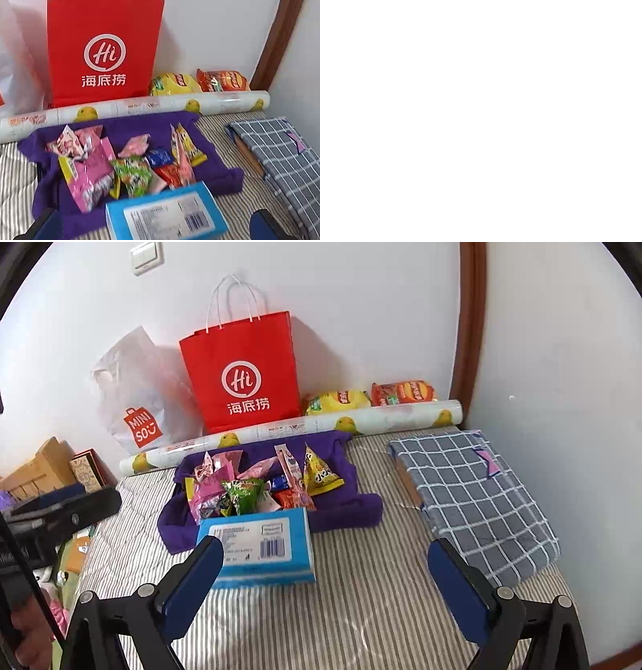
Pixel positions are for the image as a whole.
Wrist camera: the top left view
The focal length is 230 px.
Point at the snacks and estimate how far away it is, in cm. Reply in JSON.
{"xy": [123, 166], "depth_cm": 35.1}
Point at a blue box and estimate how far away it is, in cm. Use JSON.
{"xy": [165, 227], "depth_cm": 28.5}
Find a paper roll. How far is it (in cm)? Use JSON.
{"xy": [107, 115], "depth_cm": 46.4}
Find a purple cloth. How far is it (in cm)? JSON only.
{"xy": [219, 177], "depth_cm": 40.5}
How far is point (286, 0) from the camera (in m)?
0.556
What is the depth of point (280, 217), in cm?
39.2
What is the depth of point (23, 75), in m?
0.383
